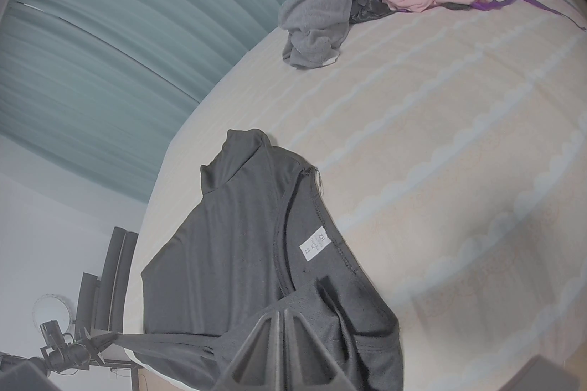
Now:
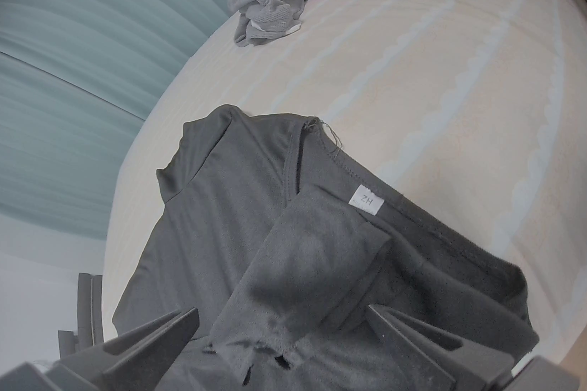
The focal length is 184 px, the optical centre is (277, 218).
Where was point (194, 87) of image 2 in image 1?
[243, 91]
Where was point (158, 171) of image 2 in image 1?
[202, 166]
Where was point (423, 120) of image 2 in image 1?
[384, 187]
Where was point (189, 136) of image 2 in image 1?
[231, 143]
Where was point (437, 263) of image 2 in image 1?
[346, 292]
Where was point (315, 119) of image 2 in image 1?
[311, 167]
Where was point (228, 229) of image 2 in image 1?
[241, 229]
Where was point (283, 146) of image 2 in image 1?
[286, 182]
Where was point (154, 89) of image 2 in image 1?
[211, 75]
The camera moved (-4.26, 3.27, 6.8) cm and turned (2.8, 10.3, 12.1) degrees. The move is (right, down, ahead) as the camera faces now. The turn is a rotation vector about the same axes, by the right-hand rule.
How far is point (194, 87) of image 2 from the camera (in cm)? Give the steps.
Match in image 1: (243, 91)
Lens distortion: too large to triangulate
Estimated depth ≈ 43.1 cm
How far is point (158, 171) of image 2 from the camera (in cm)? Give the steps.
Match in image 1: (202, 166)
Lens distortion: too large to triangulate
Estimated depth ≈ 29.8 cm
